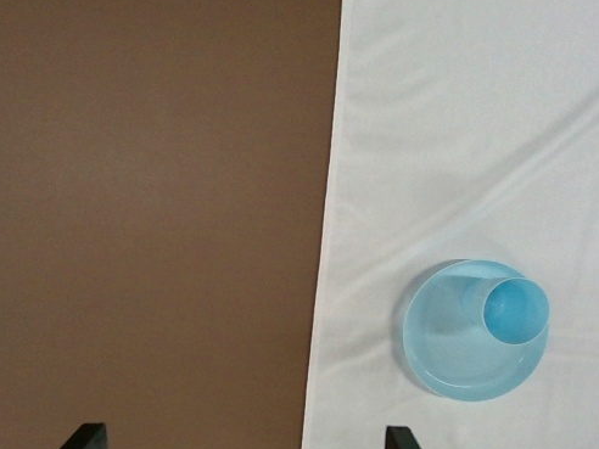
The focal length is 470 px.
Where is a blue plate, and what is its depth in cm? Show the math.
Pixel: (459, 360)
Opposite edges: (442, 269), (500, 395)
Size in the image = √((500 − 442)² + (395 − 269)²) = 139 px
True size ≈ 18.4 cm
Distance = focal length × true size / size in the image = 470 × 18.4 / 139 = 62.2 cm
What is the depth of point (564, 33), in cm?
56.7
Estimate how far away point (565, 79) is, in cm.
57.4
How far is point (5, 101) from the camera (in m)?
0.581
